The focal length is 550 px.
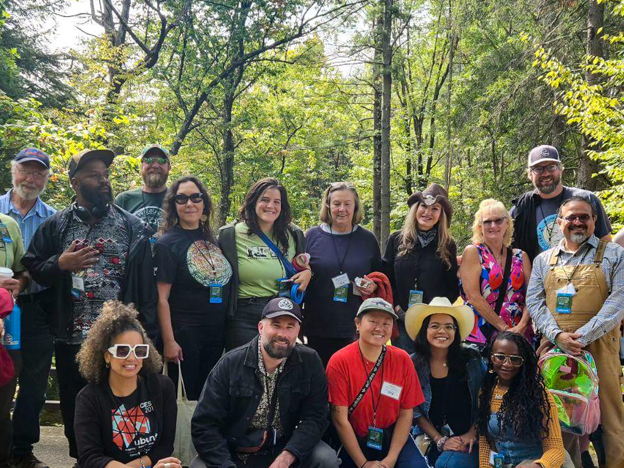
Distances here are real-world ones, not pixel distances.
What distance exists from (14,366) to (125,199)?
6.16ft

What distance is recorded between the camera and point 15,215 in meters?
4.07

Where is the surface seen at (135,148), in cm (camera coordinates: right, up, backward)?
(-484, 232, -1520)

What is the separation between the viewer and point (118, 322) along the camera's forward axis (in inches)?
116

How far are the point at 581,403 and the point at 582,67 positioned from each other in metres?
9.01

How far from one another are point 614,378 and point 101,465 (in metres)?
3.20

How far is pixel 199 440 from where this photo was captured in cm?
311

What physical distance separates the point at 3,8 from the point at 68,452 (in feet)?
36.6

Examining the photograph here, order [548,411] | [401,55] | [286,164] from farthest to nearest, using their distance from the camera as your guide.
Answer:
1. [286,164]
2. [401,55]
3. [548,411]

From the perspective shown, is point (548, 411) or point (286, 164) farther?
point (286, 164)

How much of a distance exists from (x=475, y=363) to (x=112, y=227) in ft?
8.53

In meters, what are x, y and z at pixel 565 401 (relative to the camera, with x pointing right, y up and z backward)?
(1.61, -1.07, -3.46)

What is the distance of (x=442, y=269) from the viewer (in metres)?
4.19

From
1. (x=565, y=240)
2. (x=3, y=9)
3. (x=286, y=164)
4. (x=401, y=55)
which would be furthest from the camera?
(x=286, y=164)

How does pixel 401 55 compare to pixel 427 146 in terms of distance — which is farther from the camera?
pixel 427 146

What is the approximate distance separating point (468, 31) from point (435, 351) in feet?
45.1

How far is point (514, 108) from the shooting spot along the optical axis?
1309cm

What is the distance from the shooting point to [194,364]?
396cm

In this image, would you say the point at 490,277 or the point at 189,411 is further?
the point at 490,277

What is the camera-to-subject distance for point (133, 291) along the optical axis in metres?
3.64

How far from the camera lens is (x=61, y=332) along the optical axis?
11.6 feet

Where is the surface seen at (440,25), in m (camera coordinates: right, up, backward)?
(3.83, 6.19, -16.88)

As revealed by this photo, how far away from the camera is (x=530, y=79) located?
12833mm
